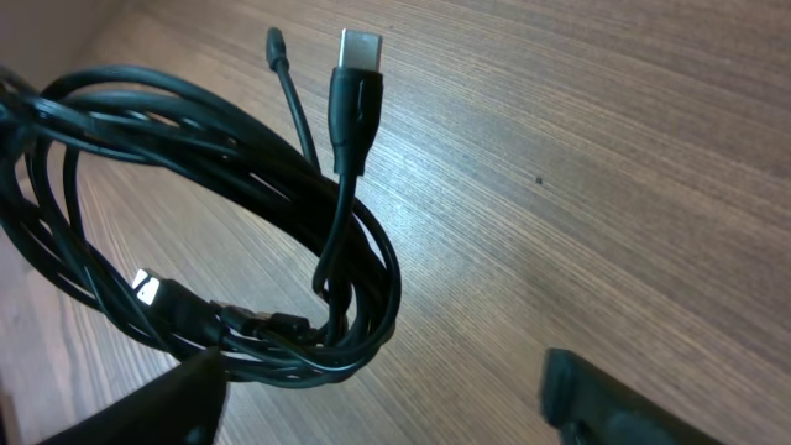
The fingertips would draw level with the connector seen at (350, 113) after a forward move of 3.1 centimetres.
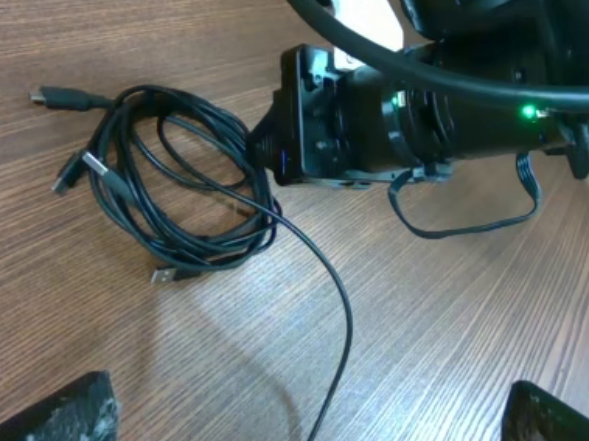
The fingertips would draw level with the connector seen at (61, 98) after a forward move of 20.7 centimetres.
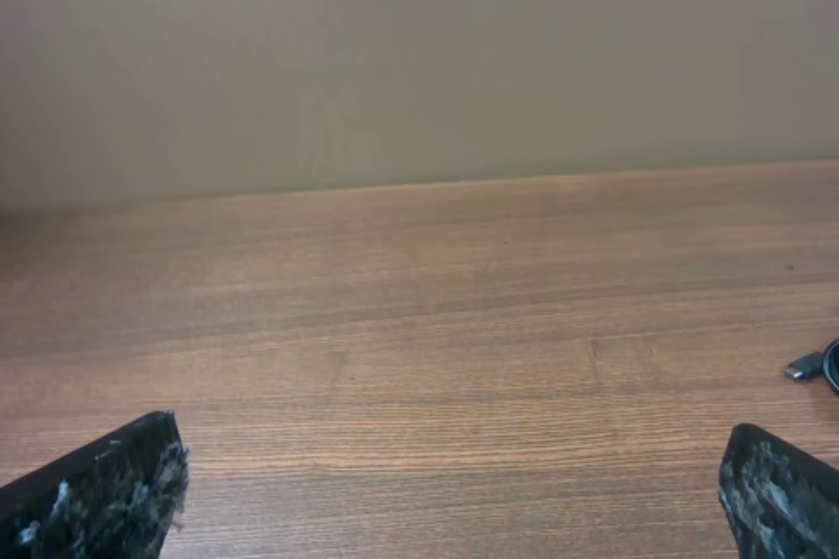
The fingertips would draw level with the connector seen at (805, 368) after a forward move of 19.9 centimetres.
